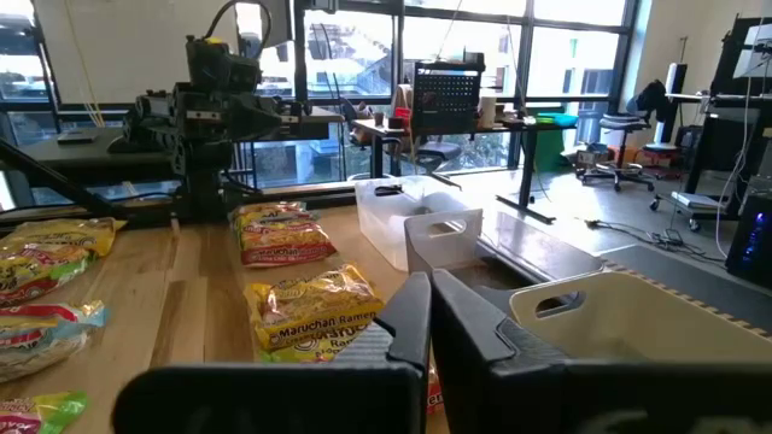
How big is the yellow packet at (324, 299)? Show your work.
Physical span ≈ 12.3 cm
Opposite edges: (251, 320), (371, 287)
Apparent span = √((371 − 251)² + (320 − 287)²) = 124 px
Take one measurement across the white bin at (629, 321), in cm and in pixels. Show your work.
Physical span ≈ 15.4 cm
Opposite edges: (512, 312), (727, 320)
Apparent span = √((727 − 512)² + (320 − 312)²) = 215 px
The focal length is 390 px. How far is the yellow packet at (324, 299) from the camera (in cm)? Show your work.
Depth = focal length × physical span / apparent span = 390 × 12.3 / 124 = 38.7 cm
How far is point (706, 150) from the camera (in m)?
3.439
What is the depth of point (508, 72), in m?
4.112
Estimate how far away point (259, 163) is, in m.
3.533
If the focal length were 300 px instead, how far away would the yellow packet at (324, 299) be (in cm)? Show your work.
Depth = focal length × physical span / apparent span = 300 × 12.3 / 124 = 29.8 cm
